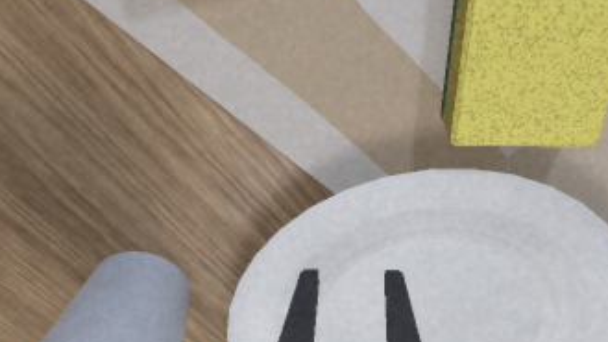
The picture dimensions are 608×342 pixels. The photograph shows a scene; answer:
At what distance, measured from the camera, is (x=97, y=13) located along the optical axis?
0.736 ft

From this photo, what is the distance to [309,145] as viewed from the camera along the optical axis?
0.248m

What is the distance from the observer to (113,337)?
0.231 m

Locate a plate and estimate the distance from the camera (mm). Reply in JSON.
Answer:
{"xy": [477, 293], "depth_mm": 283}

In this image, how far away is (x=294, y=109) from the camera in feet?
0.787

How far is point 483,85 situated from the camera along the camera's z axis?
0.202 meters

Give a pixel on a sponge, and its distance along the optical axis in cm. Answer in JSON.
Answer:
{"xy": [544, 8], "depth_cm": 18.6}

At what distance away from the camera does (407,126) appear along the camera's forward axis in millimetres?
241

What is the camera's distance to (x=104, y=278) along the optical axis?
266 millimetres

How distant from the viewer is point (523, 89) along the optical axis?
0.661 ft
